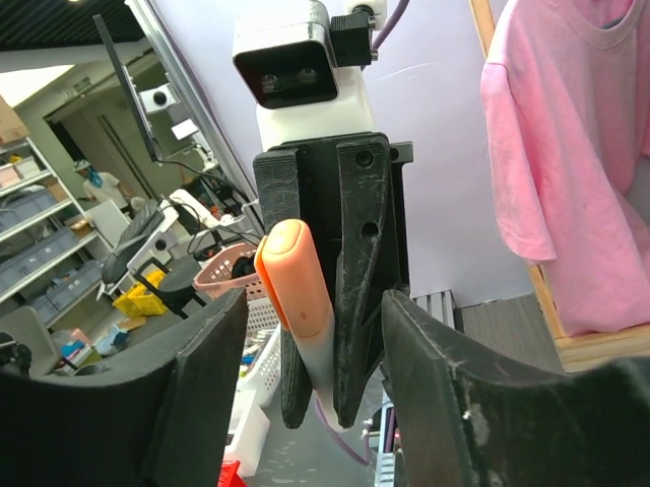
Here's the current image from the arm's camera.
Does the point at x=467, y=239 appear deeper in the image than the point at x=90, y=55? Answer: no
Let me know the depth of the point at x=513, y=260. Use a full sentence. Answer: The point at x=513, y=260 appears at a camera distance of 75.1 centimeters.
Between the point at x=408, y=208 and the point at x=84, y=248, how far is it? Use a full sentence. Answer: Going straight from the point at x=84, y=248 to the point at x=408, y=208 covers 387.9 centimeters.
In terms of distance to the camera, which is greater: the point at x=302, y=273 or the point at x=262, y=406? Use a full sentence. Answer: Of the pair the point at x=302, y=273 and the point at x=262, y=406, the one farther out is the point at x=262, y=406.
